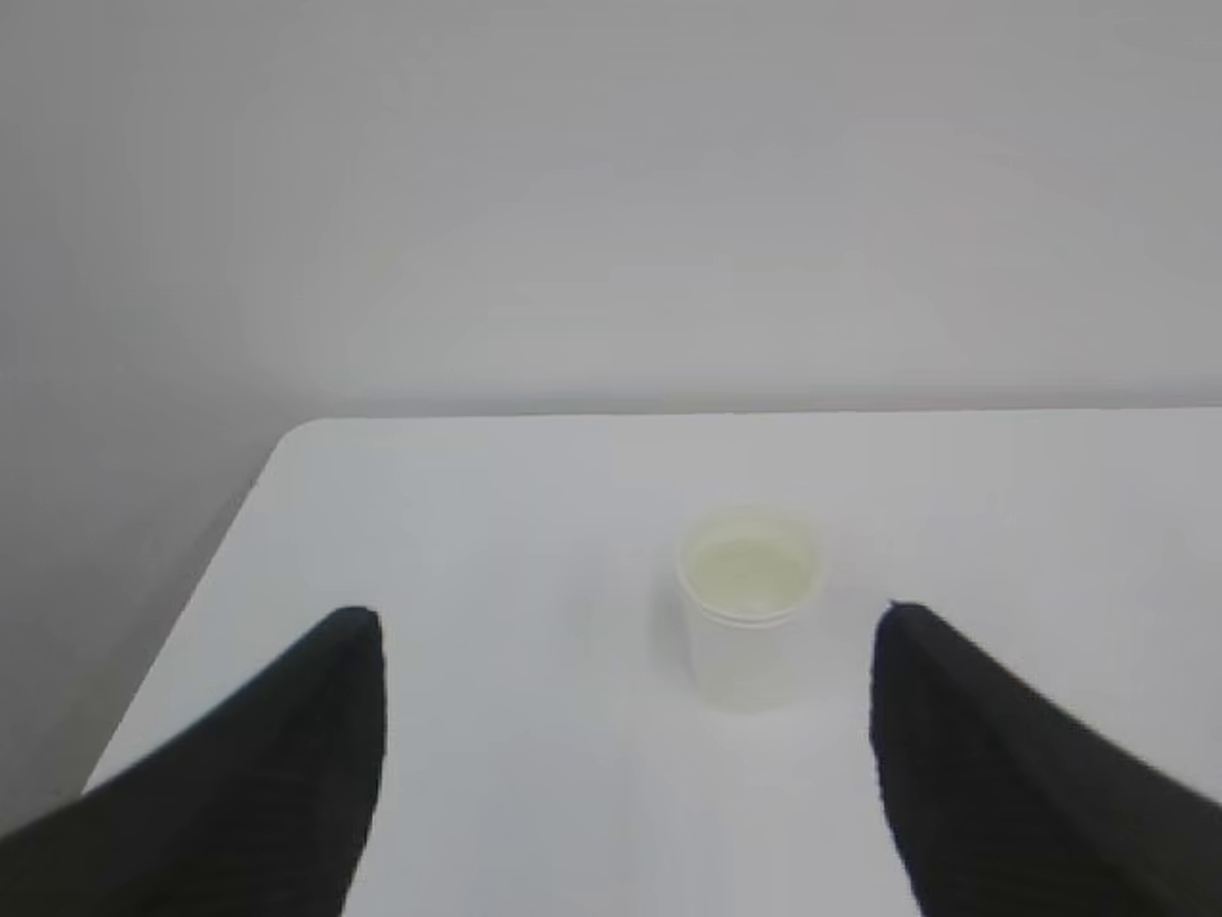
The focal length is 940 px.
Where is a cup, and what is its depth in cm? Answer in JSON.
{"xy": [749, 558], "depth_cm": 45.6}
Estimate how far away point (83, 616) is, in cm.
83.4
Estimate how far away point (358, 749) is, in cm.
10.3
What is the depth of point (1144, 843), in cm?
7.0
